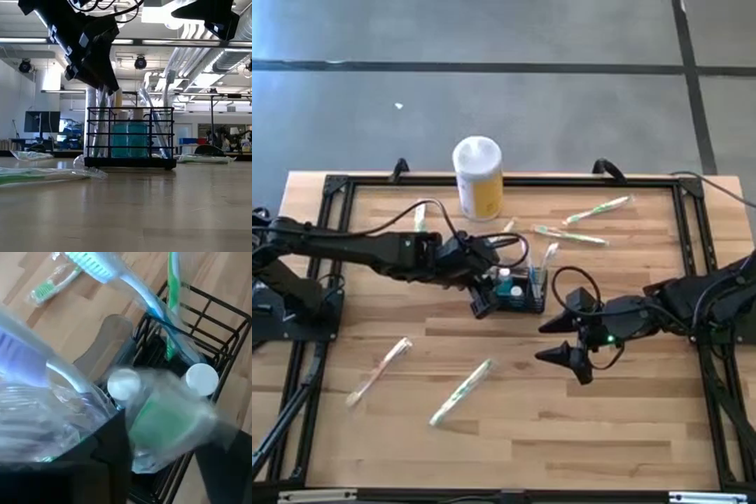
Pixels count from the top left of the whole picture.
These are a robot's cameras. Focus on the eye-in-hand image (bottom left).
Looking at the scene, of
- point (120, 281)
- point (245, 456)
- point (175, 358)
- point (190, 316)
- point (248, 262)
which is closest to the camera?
point (245, 456)

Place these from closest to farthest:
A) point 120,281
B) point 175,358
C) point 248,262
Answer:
1. point 120,281
2. point 175,358
3. point 248,262

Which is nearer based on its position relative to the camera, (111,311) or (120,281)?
(120,281)

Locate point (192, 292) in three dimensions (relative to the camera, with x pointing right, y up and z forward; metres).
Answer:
(0.089, 0.113, 0.296)

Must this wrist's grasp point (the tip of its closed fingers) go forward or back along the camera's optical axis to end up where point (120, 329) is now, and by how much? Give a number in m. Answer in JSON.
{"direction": "forward", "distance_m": 0.064}

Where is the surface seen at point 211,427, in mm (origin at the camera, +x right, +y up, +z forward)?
(31, -18, 80)

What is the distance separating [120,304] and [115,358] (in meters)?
0.147

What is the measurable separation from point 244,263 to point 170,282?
226 mm

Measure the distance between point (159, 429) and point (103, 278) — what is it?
0.293 feet

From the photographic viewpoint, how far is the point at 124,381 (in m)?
0.147

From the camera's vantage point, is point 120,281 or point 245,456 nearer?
point 245,456

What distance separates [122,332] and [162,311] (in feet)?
0.108

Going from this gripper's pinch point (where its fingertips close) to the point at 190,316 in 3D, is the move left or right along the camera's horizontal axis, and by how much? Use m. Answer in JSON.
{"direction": "right", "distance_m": 0.064}

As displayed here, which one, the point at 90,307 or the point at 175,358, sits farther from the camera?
the point at 90,307

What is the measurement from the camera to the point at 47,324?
0.921ft

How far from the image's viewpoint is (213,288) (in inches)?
11.78

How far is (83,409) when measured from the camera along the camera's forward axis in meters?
0.132

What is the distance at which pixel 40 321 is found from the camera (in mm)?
282

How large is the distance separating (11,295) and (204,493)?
0.320m

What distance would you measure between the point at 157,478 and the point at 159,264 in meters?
0.274

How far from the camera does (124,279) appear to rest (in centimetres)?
13.3

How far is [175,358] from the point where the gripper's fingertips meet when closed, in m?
0.151

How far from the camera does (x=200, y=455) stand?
8.9 cm

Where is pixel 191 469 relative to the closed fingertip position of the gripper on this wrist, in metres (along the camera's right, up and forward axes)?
(0.048, -0.072, 0.115)

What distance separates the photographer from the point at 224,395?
24.9 cm

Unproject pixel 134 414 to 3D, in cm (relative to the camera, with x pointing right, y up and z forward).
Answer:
(0.4, -1.6, 9.6)

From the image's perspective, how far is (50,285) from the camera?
0.293 metres
